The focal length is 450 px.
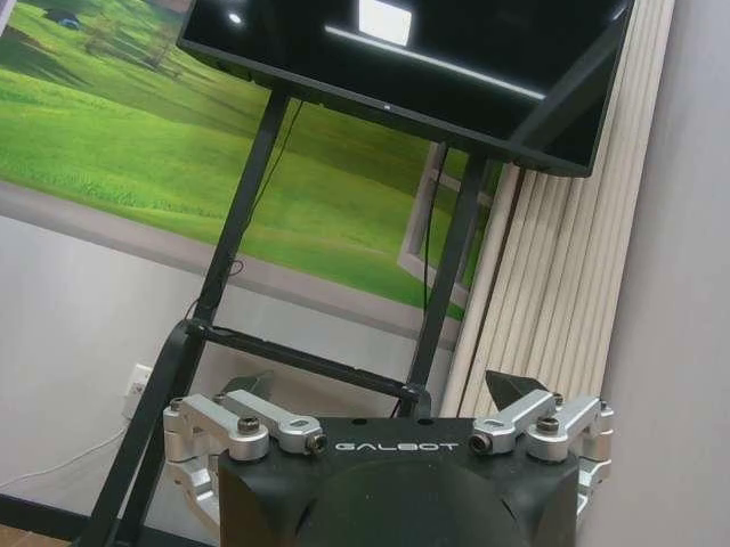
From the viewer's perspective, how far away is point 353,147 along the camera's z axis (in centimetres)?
120.7

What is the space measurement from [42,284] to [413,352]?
947 mm

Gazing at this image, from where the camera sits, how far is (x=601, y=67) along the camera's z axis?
1.011 meters

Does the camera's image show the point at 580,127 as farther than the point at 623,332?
No

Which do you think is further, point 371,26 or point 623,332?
point 623,332

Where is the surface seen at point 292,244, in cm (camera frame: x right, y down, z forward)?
(-17.7, -8.6, 116.5)

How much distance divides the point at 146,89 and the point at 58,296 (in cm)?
58.1

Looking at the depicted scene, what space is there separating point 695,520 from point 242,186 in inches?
43.92

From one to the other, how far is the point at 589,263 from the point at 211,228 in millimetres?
955

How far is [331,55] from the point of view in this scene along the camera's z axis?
0.974 m

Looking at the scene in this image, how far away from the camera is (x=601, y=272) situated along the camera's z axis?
3.604 feet

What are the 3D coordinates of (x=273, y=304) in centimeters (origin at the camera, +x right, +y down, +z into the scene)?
(-22.3, 7.0, 114.6)

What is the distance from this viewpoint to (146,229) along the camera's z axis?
3.724 feet

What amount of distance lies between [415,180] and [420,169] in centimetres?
3.5

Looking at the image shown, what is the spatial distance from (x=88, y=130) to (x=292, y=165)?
53.2 centimetres

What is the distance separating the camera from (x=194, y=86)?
118.3cm

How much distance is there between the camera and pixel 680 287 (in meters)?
0.972

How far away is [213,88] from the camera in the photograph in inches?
46.78

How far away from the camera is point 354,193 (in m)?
1.195

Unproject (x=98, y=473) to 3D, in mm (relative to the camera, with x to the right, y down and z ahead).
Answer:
(-632, 474, 1069)
